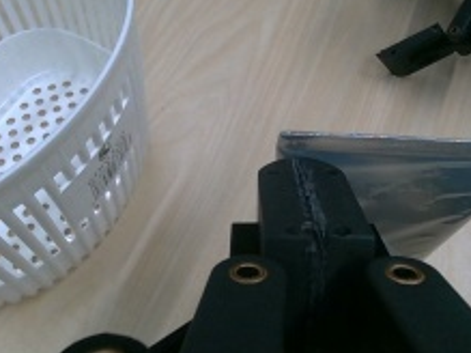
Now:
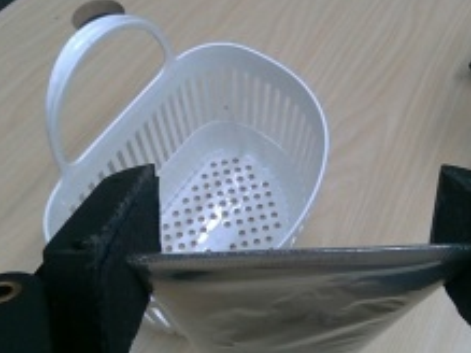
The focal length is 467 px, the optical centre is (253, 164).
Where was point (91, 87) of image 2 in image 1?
out of view
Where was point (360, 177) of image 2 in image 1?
[228, 92]
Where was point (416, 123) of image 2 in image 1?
[296, 28]
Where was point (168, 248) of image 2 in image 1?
out of view
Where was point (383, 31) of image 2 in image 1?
out of view
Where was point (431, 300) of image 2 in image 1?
hidden
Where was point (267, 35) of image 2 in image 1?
out of view
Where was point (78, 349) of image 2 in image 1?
on the gripper
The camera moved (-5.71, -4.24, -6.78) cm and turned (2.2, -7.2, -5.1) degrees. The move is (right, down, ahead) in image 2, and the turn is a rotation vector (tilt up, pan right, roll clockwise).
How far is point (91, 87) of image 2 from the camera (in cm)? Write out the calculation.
Same point in image 1: out of view, so can't triangulate
Depth by eye ≈ 39.8 cm
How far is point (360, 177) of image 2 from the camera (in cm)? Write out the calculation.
Same point in image 1: (228, 92)
Lens distortion: small
Corrected for the turn = (228, 92) rotated by (-2.2, 7.2, 5.1) degrees = (292, 111)
Parallax in x = 292 - 360 = -68 px
Pixels from centre = 292 - 253 = 39 px
Depth = (focal length × move right - pixels from centre × move ahead) / parallax = (467 × (-5.71) - 39 × (-6.78)) / (-68) = (-2666.57 - (-264.42)) / (-68) = -2402.15 / (-68) = 35.3 cm
